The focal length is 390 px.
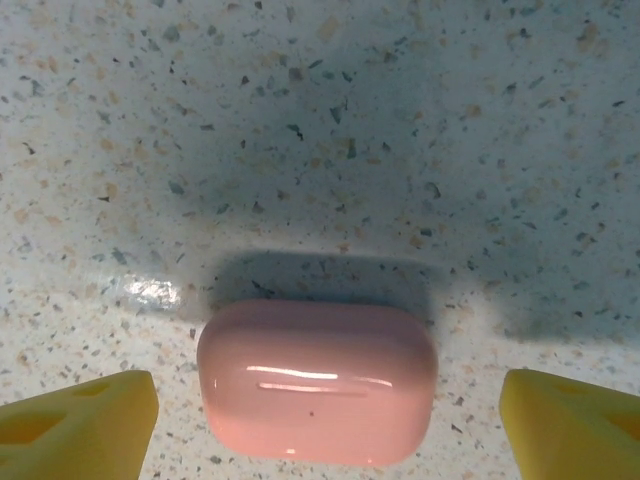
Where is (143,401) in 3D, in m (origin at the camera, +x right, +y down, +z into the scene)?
(-0.041, 0.036, 0.089)

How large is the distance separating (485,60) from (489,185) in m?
0.028

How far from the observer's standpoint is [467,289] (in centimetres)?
10.2

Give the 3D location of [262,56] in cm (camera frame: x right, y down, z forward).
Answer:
(-1.3, -4.2, 8.7)

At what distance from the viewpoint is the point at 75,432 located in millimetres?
66

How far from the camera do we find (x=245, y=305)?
9.8cm

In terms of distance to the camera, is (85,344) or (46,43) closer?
(46,43)

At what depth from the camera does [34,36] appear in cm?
9.0

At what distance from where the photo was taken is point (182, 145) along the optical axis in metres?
0.095

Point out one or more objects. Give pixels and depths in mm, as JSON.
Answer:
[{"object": "oblong case", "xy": [318, 381], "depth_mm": 90}]

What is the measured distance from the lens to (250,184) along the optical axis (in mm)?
97

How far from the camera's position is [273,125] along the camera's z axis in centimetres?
9.2

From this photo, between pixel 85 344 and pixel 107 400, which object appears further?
pixel 85 344

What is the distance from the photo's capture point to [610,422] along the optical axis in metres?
0.067

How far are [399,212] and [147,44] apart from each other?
7.0cm

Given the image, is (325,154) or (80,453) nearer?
(80,453)

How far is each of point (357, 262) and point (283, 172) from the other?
3.0cm

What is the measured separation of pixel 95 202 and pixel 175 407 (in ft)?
0.219
